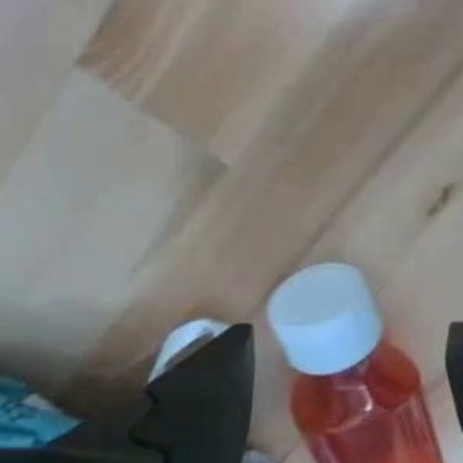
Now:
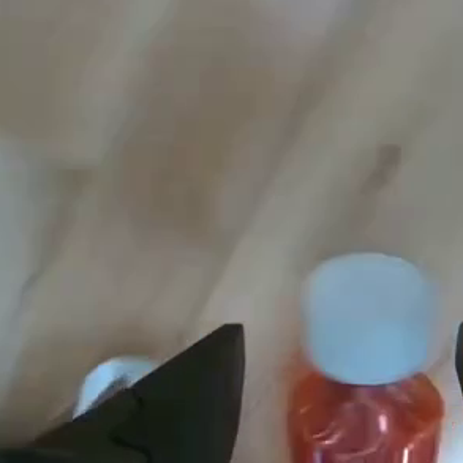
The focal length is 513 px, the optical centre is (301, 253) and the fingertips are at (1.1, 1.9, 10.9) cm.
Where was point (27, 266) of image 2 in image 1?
[155, 235]
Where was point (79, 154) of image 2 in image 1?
[223, 153]
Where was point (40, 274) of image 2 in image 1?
[159, 245]
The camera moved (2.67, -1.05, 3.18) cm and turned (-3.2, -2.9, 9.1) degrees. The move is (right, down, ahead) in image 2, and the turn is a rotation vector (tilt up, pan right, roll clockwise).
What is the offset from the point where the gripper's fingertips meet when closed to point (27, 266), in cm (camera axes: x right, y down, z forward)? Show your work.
Same point in image 1: (155, 235)
Lens distortion: small
With the camera's turn undone = (155, 235) rotated by (3.2, 2.9, -9.1) degrees = (179, 228)
Parallax in x = 179 - 27 = 152 px
Pixels from centre = 179 - 301 = -122 px
Depth = (focal length * move right - pixels from centre * move ahead) / parallax = (513 * 2.67 - (-122) * 3.18) / 152 = (1369.71 - (-387.96)) / 152 = 1757.67 / 152 = 11.6 cm
Right of the camera = (x - centre x) * depth / focal length = (27 - 301) * 11.6 / 513 = -6.2 cm
Down from the camera = (y - centre y) * depth / focal length = (266 - 253) * 11.6 / 513 = 0.3 cm
Offset = (right, down, depth) - fingertips = (-6.2, 0.3, 11.6) - (1.1, 1.9, 10.9) = (-7.3, -1.6, 0.7) cm
Would the fingertips close on that exact spot? no
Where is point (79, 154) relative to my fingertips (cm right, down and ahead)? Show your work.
Same point in image 1: (223, 153)
Lens distortion: small
With the camera's turn undone = (223, 153) rotated by (3.2, 2.9, -9.1) degrees = (231, 136)
Parallax in x = 231 - 79 = 152 px
Pixels from centre = 231 - 301 = -70 px
Depth = (focal length * move right - pixels from centre * move ahead) / parallax = (513 * 2.67 - (-70) * 3.18) / 152 = (1369.71 - (-222.6)) / 152 = 1592.31 / 152 = 10.5 cm
Right of the camera = (x - centre x) * depth / focal length = (79 - 301) * 10.5 / 513 = -4.5 cm
Down from the camera = (y - centre y) * depth / focal length = (154 - 253) * 10.5 / 513 = -2.0 cm
Offset = (right, down, depth) - fingertips = (-4.5, -2.0, 10.5) - (1.1, 1.9, 10.9) = (-5.6, -3.9, -0.4) cm
Would the fingertips close on that exact spot? no
